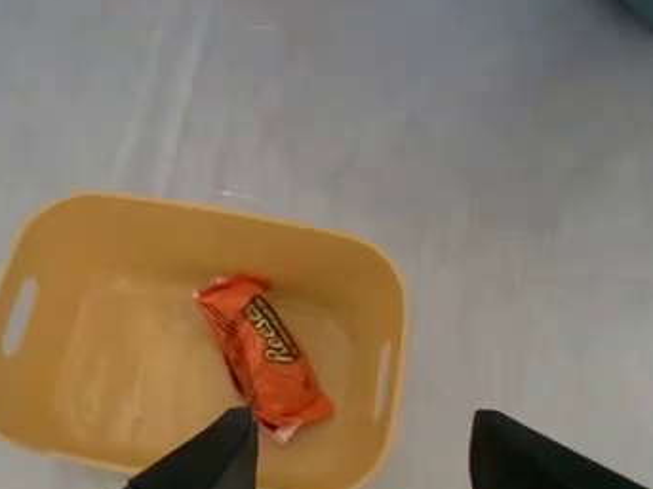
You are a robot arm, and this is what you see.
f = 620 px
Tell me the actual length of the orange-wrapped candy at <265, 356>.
7.2cm
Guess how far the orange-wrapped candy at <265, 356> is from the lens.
26.2cm
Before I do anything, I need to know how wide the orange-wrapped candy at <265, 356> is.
3.2cm
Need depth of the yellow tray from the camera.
27.6cm
